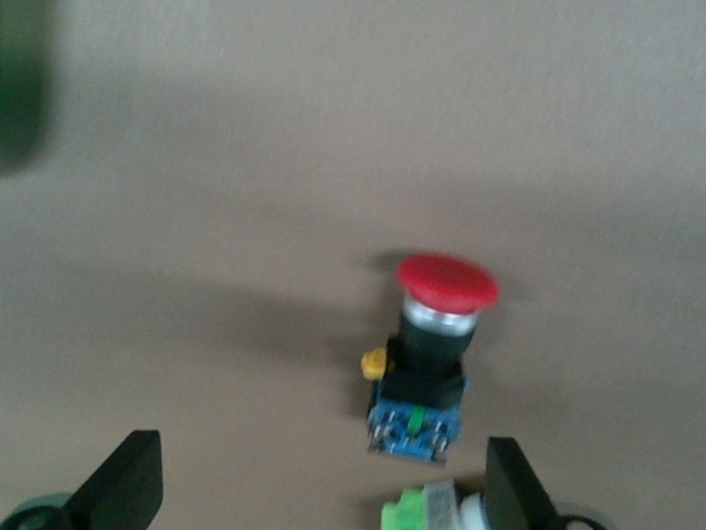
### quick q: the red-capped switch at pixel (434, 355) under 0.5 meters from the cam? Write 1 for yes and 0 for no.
1

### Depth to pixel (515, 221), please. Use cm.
roughly 21.4 centimeters

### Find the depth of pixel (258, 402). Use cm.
roughly 25.1 centimeters

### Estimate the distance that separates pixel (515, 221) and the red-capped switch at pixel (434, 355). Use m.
roughly 0.061 meters

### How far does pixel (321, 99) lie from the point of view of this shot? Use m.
roughly 0.207 meters

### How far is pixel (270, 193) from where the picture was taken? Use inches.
roughly 8.7 inches

